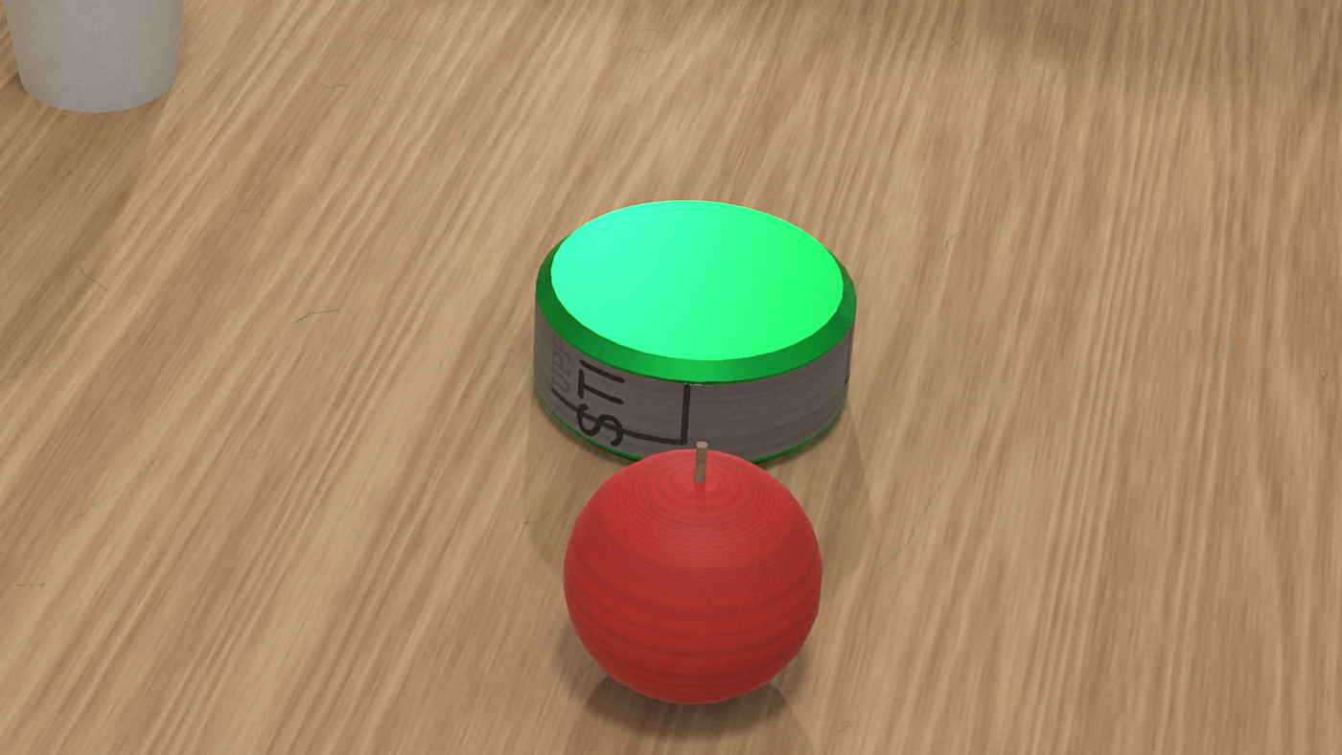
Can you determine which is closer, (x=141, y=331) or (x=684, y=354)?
(x=684, y=354)

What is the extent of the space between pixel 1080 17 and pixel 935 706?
0.360m

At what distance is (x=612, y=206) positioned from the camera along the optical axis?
0.883m

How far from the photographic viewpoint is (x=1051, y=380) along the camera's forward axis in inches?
32.26

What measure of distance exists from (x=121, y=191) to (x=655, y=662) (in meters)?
0.282

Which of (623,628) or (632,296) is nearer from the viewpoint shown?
(623,628)

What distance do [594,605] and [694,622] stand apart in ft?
0.081

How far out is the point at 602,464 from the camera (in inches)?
30.61

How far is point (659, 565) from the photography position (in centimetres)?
66.8

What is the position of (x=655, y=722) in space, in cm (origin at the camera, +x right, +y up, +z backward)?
(-0.4, -8.0, -69.5)

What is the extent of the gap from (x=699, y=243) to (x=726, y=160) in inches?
4.34

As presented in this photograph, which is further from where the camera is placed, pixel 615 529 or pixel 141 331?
pixel 141 331

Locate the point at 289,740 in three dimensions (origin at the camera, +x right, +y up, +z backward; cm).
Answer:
(-8.7, -8.3, -68.4)

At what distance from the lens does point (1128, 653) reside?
72.5cm

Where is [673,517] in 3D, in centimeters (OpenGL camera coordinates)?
(0.1, -3.2, -67.2)

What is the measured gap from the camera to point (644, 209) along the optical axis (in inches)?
32.10

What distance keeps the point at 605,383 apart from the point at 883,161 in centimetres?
18.1

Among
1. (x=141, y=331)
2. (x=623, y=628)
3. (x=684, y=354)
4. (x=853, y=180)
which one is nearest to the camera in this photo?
(x=623, y=628)

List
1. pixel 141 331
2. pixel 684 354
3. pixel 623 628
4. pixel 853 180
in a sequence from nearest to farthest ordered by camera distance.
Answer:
pixel 623 628 → pixel 684 354 → pixel 141 331 → pixel 853 180

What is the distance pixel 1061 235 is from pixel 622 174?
5.20 inches

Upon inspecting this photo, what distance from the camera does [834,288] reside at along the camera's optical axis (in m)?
0.787

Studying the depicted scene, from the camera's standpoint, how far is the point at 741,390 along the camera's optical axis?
2.492 feet

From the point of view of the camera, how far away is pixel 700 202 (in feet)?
2.690
